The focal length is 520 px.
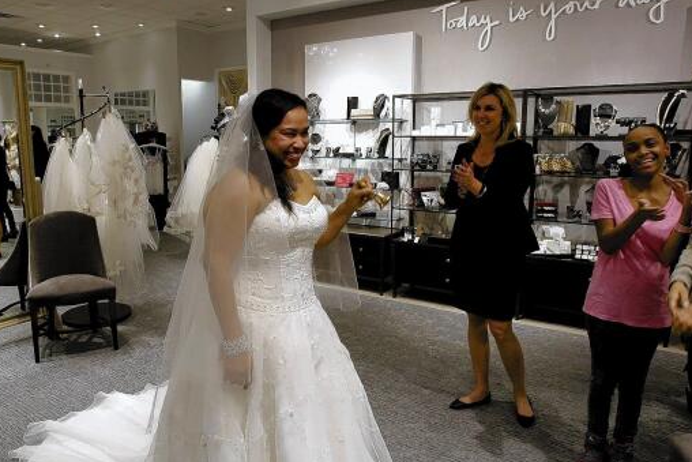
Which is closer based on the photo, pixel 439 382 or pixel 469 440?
pixel 469 440

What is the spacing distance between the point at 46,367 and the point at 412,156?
11.9 feet

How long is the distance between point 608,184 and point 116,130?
414cm

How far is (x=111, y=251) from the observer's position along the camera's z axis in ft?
15.6

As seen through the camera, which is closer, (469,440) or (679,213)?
(679,213)

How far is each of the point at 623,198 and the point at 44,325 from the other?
153 inches

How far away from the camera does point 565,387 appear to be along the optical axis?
3.40 m

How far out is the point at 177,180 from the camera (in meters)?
9.31

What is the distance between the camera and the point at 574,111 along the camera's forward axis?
4.50m

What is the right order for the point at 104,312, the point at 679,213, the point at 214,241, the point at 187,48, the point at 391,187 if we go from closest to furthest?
the point at 214,241, the point at 679,213, the point at 104,312, the point at 391,187, the point at 187,48

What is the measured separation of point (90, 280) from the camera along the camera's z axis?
3610mm

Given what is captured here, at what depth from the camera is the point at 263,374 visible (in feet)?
5.86

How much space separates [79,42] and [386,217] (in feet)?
27.1

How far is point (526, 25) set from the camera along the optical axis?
4.83 m

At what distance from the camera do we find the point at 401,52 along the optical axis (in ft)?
17.2

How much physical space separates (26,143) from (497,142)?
3534mm

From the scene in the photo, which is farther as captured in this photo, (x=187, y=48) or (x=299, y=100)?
(x=187, y=48)

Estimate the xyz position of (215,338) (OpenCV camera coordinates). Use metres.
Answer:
(-0.45, 0.37, 1.74)

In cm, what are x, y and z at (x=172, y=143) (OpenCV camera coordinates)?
(-316, -157, 919)

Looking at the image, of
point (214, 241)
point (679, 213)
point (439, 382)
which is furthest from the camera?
point (439, 382)

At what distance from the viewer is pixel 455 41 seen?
5.14 m

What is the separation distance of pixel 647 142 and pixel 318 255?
1412 mm

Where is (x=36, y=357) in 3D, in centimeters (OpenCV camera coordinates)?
(-214, 88, 340)
